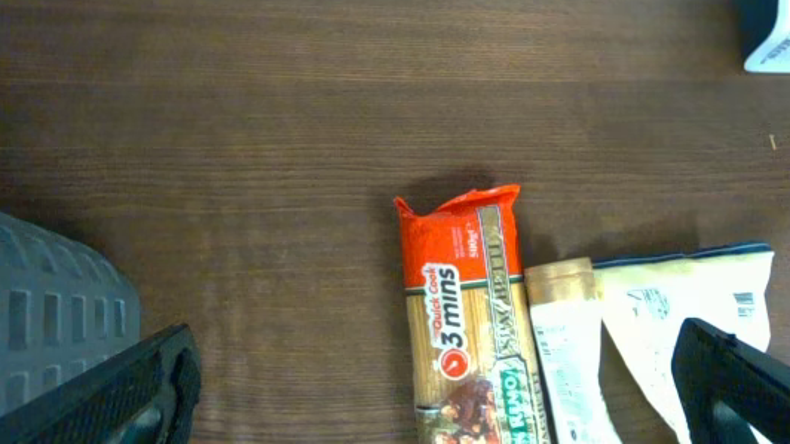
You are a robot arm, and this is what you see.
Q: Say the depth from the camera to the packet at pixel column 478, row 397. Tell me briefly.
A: 0.310 m or so.
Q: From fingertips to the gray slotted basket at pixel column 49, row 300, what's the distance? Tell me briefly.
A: About 0.239 m.
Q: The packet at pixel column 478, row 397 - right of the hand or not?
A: Yes.
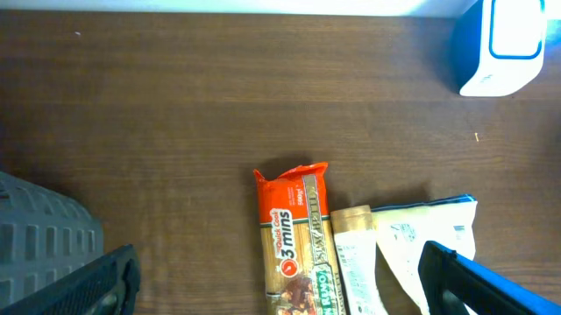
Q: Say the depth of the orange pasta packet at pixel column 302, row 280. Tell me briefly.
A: 0.312 m or so.
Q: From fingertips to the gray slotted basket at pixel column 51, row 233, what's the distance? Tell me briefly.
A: About 0.240 m.
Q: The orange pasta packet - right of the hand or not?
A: Yes.
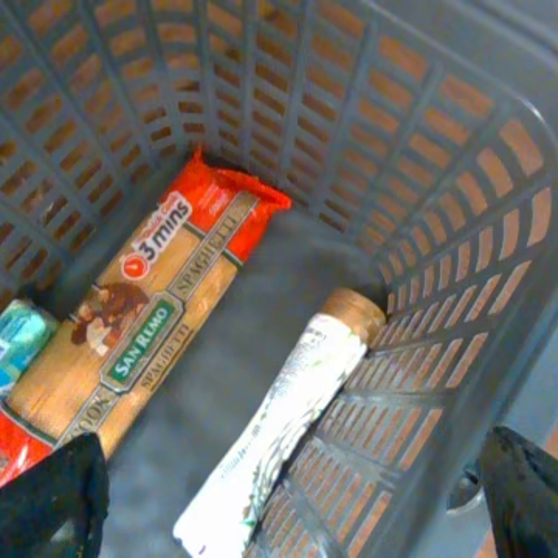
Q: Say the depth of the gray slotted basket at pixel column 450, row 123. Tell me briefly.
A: 0.242 m or so.
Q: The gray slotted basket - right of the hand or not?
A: Yes.
